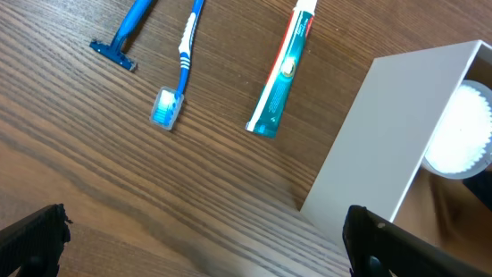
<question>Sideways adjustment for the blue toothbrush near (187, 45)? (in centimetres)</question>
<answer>left 1.8</answer>
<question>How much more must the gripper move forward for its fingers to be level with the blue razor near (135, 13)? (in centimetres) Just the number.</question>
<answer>19.8</answer>
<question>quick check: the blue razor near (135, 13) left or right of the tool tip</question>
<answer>left</answer>
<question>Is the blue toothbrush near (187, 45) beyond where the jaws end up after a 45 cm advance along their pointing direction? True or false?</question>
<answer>False</answer>
